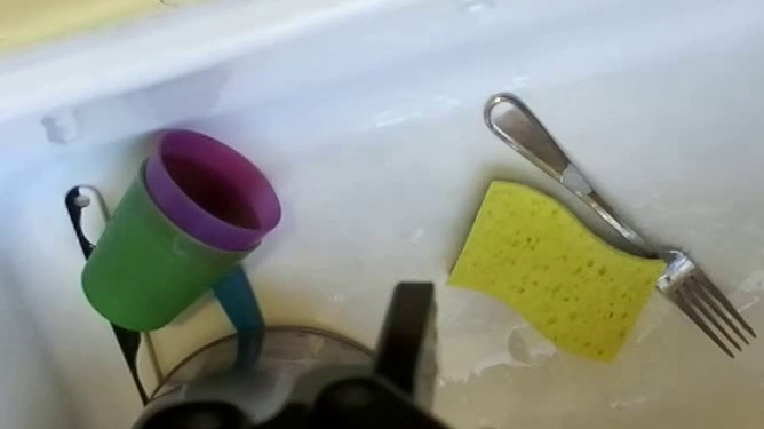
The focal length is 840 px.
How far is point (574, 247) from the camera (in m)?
0.493
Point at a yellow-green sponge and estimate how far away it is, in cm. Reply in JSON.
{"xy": [557, 270], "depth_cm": 49.7}
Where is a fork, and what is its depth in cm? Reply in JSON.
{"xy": [577, 180], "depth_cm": 50.1}
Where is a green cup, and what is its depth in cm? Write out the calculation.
Position in the image: (150, 264)
Opposite edges: (104, 230), (196, 299)
Apparent size = √((196 − 104)² + (299 − 230)²) = 115 px
Actual size ≈ 6.1 cm
Depth = focal length × actual size / apparent size = 840 × 6.1 / 115 = 44.6 cm
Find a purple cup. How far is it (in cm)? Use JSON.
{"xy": [214, 191], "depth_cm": 48.4}
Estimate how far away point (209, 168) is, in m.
0.480
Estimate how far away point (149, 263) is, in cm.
44.7
